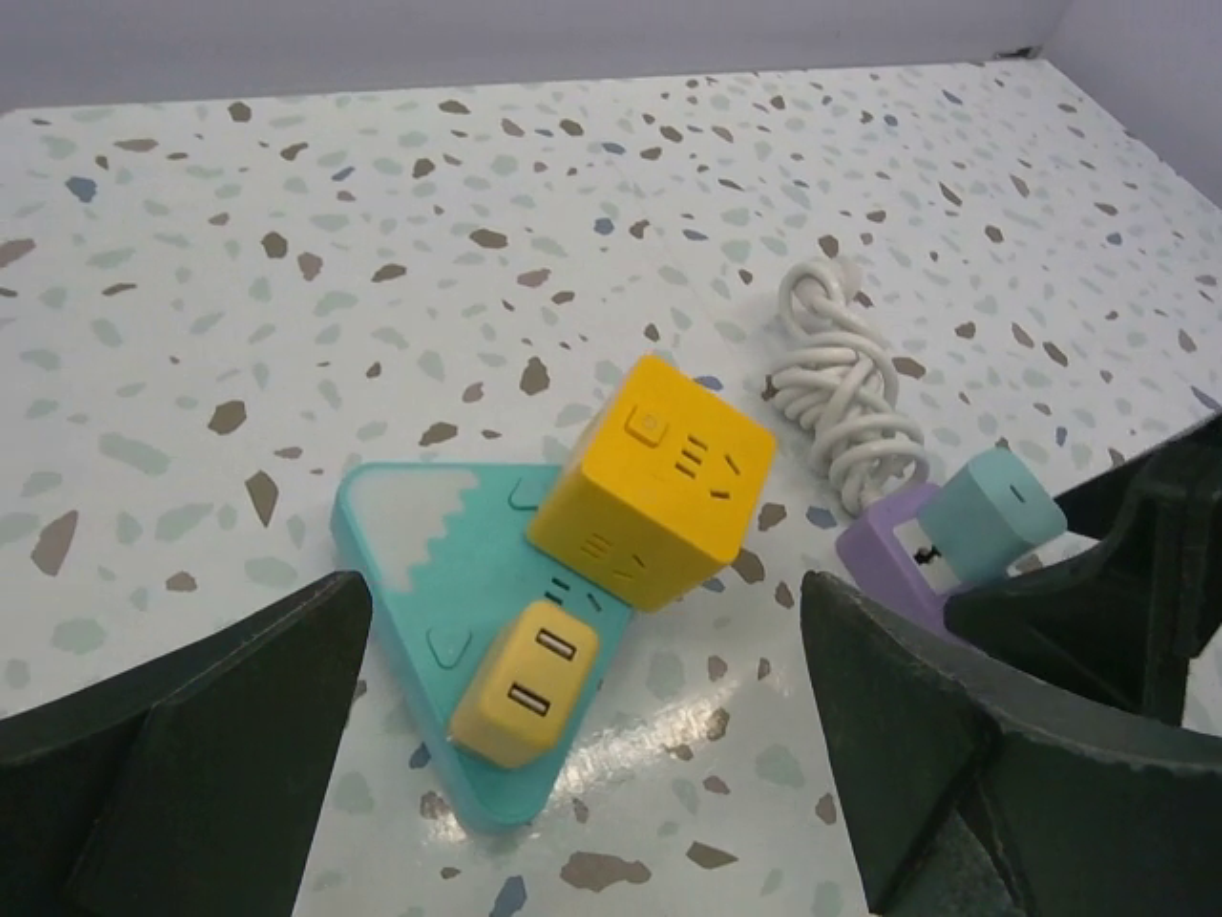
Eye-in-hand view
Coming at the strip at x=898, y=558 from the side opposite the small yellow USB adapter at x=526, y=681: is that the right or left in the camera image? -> right
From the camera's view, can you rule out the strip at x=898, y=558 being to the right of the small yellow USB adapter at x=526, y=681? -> no
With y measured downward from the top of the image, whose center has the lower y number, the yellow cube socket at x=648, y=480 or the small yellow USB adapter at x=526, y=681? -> the yellow cube socket
